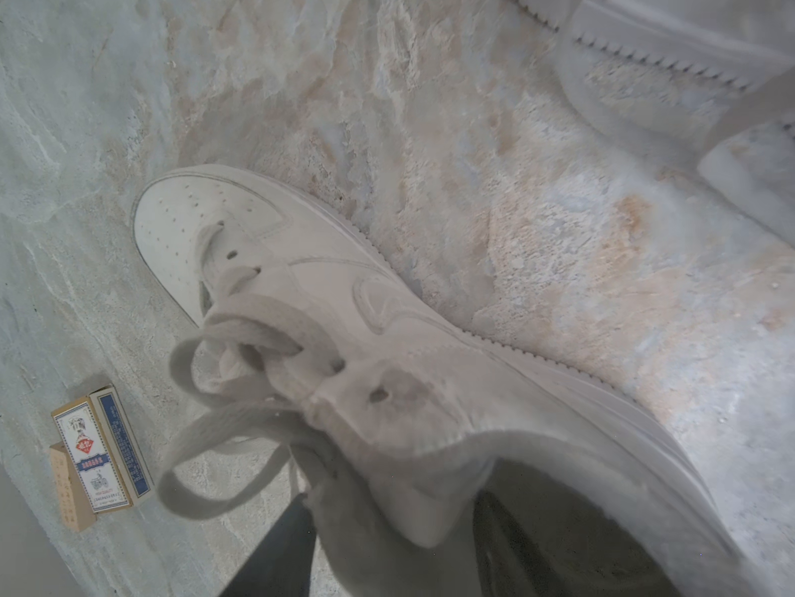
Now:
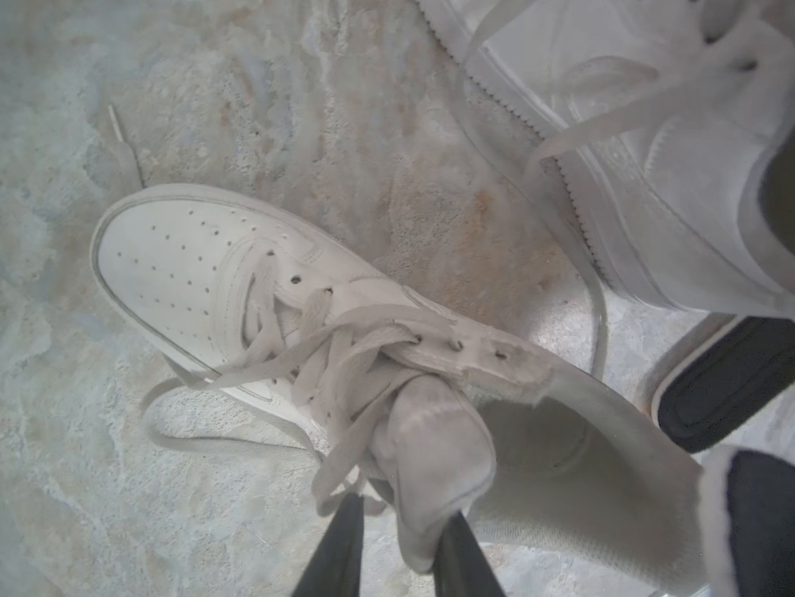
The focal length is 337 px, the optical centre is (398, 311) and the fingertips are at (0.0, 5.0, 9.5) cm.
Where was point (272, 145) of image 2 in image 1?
[355, 206]
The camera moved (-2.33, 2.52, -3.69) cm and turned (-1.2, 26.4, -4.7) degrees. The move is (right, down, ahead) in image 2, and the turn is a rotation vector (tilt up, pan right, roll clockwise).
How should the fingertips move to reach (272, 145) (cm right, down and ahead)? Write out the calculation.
Same point in image 1: (355, 206)
Lens distortion: small
Corrected for the turn = (355, 206) rotated by (1.2, -26.4, 4.7) degrees = (185, 167)
Disparity in x = 185 − 272 = -87 px
Pixels from centre = 185 − 398 = -213 px
Depth = (focal length × move right − pixels from centre × move ahead) / disparity = (337 × (-2.33) − (-213) × (-3.69)) / (-87) = (-785.21 − 785.97) / (-87) = -1571.18 / (-87) = 18.1 cm
Right of the camera ≈ -6.7 cm
Down from the camera ≈ -8.3 cm
From the fingertips = (right, down, depth) − fingertips = (-6.7, -8.3, 18.1) − (0.0, 5.0, 9.5) = (-6.7, -13.3, 8.6) cm
Between the fingers? no
